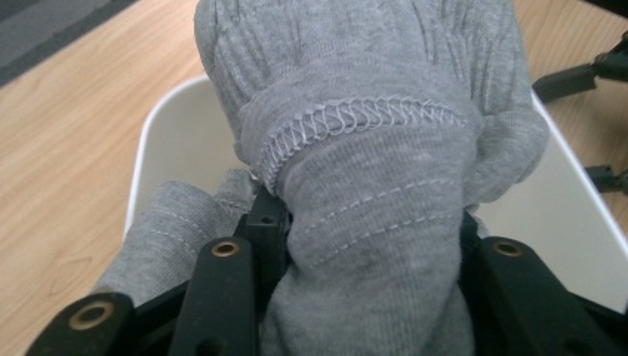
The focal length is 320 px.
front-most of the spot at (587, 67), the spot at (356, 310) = The spot at (356, 310)
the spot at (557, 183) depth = 0.157 m
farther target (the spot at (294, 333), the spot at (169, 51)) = The spot at (169, 51)
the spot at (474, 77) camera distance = 0.094 m
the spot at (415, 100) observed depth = 0.069 m
